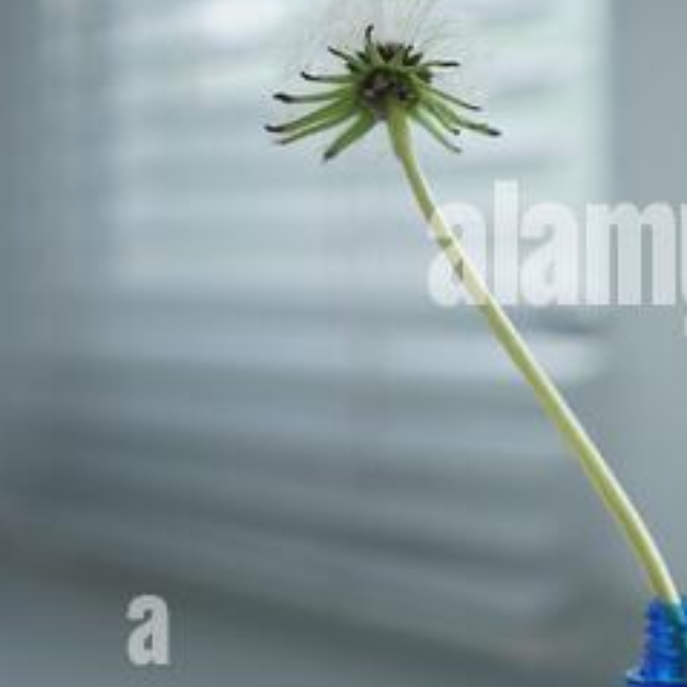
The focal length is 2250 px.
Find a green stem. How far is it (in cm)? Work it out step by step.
Location: (536, 377)
Endpoints: (392, 107), (679, 607)
Span in pixels = √((679 - 392)² + (607 - 107)²) = 577 px
Actual span ≈ 10.1 cm
Distance = focal length · actual span / span in pixels = 2250 · 10.1 / 577 = 39.4 cm
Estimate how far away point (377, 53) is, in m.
0.378
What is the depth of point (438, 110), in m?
0.380
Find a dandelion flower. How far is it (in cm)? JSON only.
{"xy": [418, 99], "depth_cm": 37.7}
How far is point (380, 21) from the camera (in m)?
0.381
